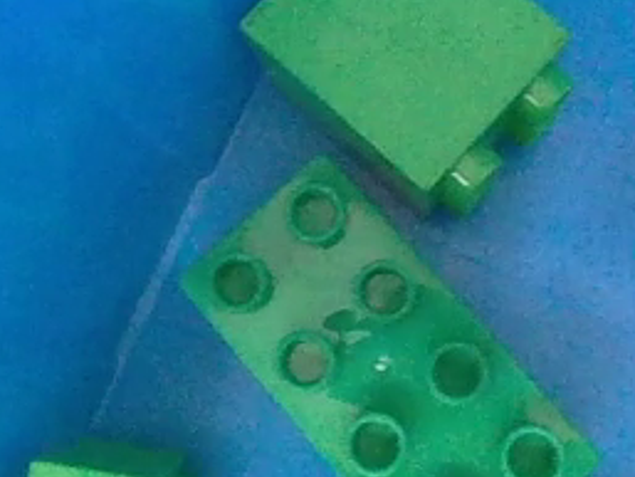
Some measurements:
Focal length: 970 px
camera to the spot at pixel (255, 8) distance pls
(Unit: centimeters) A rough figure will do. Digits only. 14
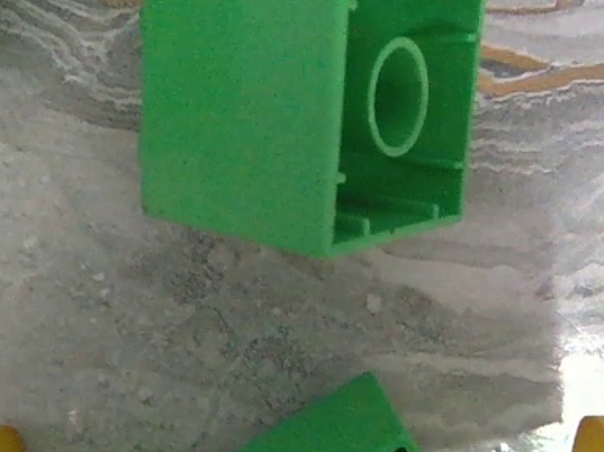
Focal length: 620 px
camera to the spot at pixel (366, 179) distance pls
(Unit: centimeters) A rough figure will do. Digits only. 8
